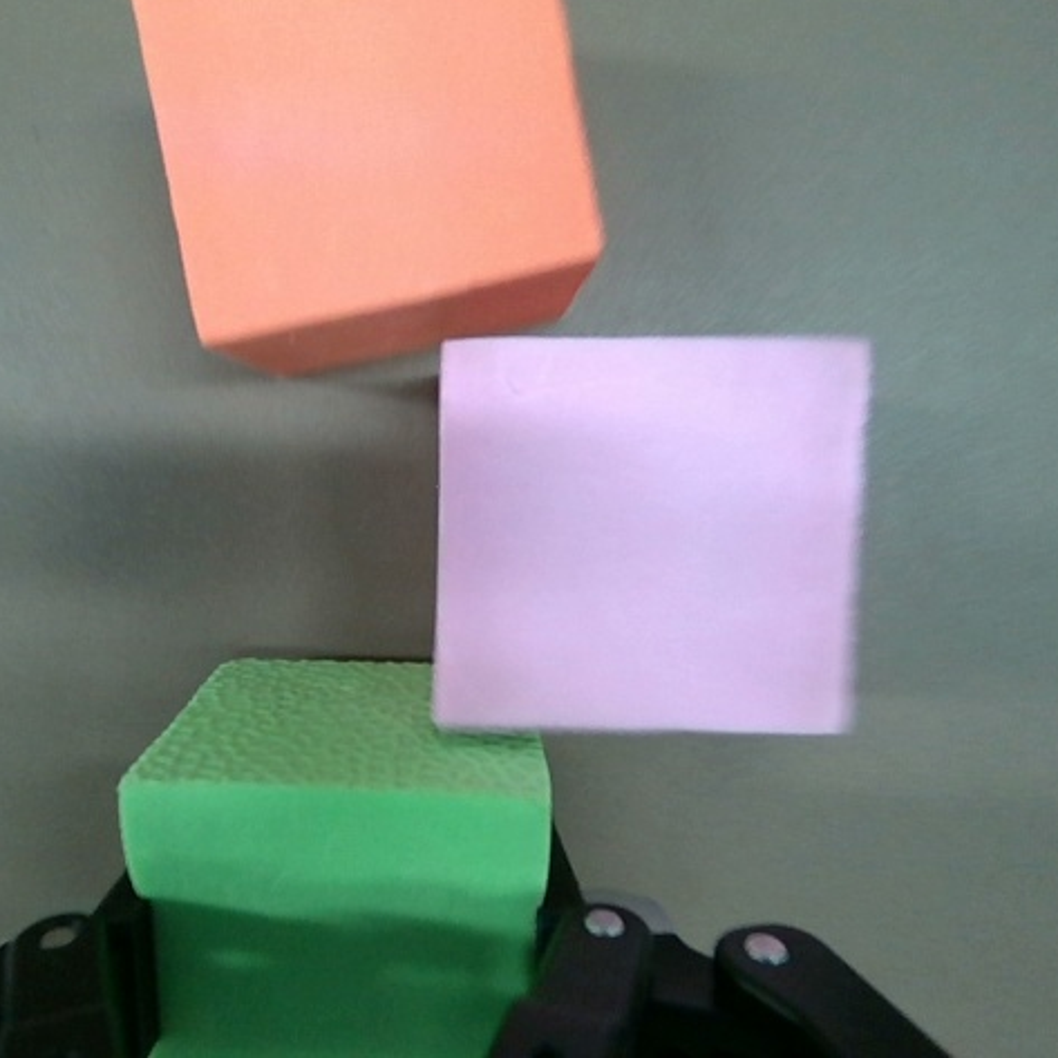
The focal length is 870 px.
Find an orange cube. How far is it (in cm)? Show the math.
Location: (379, 162)
Edge pixels: (170, 187), (579, 116)
Size in the image = sqrt((579 - 170)^2 + (187 - 116)^2) = 415 px
Physical size ≈ 6.1 cm
Distance from the camera = focal length * physical size / size in the image = 870 * 6.1 / 415 = 12.8 cm
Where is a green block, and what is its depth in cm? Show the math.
Location: (334, 855)
Edge pixels: (126, 858), (546, 858)
Size in the image = 546 - 126 = 420 px
Physical size ≈ 6.0 cm
Distance from the camera = focal length * physical size / size in the image = 870 * 6.0 / 420 = 12.4 cm
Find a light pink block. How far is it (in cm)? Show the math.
Location: (652, 497)
Edge pixels: (441, 530), (857, 537)
Size in the image = sqrt((857 - 441)^2 + (537 - 530)^2) = 416 px
Physical size ≈ 6.1 cm
Distance from the camera = focal length * physical size / size in the image = 870 * 6.1 / 416 = 12.8 cm
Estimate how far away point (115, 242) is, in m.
0.188
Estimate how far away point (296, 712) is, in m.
0.152
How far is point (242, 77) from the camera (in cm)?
12.5
